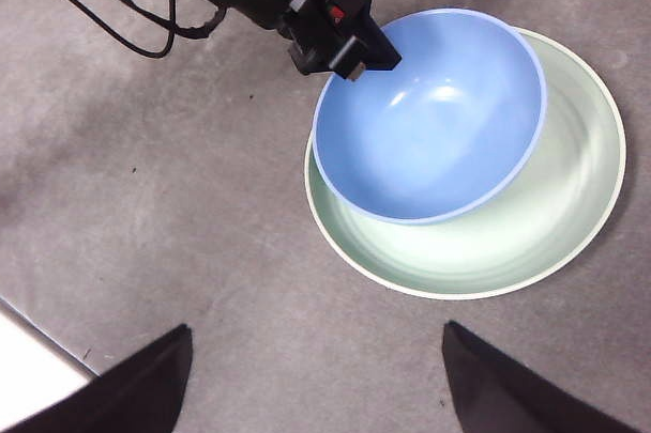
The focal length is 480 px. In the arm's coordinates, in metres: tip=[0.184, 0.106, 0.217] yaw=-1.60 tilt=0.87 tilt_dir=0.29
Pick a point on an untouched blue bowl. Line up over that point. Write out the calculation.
Untouched blue bowl: at (419, 141)
Going straight down, the gripper lands at: (427, 404)
Offset right in the image ~ 0.013 m
Offset up in the image ~ 0.171 m
Image right, in the arm's axes = (cos(yaw), sin(yaw)) = (cos(-1.60), sin(-1.60)) = (-0.029, -1.000)
Image up, in the arm's axes = (-sin(yaw), cos(yaw)) = (1.000, -0.029)
Move = offset right * image right + offset up * image up = 0.013 * (-0.029, -1.000) + 0.171 * (1.000, -0.029) = (0.171, -0.018) m
Target = tip + move = (0.184, 0.106) + (0.171, -0.018) = (0.355, 0.088) m
Distance to move = sqrt(0.171**2 + (-0.018)**2) = 0.172 m
Lined up to begin with (within 0.02 m)? 0.172 >= 0.02, so no
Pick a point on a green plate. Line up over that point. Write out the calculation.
Green plate: at (504, 246)
Going straight down, the gripper lands at: (427, 404)
Offset right in the image ~ 0.057 m
Offset up in the image ~ 0.093 m
Image right, in the arm's axes = (cos(yaw), sin(yaw)) = (cos(-1.60), sin(-1.60)) = (-0.029, -1.000)
Image up, in the arm's axes = (-sin(yaw), cos(yaw)) = (1.000, -0.029)
Move = offset right * image right + offset up * image up = 0.057 * (-0.029, -1.000) + 0.093 * (1.000, -0.029) = (0.091, -0.060) m
Target = tip + move = (0.184, 0.106) + (0.091, -0.060) = (0.275, 0.046) m
Distance to move = sqrt(0.091**2 + (-0.060)**2) = 0.109 m
Lined up to begin with (within 0.02 m)? 0.109 >= 0.02, so no
